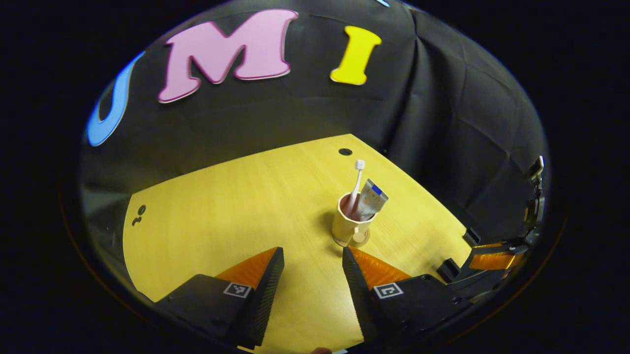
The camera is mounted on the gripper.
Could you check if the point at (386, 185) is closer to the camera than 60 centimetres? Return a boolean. True
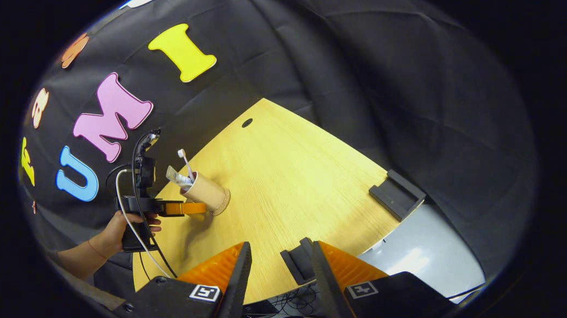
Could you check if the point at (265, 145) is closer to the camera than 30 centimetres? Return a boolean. False
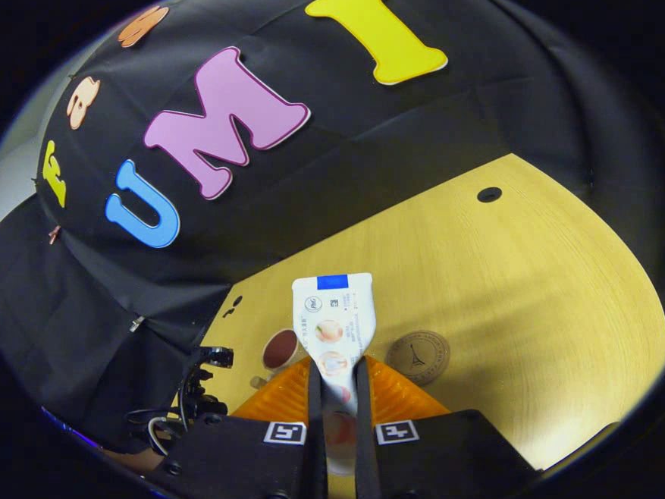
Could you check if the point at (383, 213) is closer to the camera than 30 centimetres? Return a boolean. False
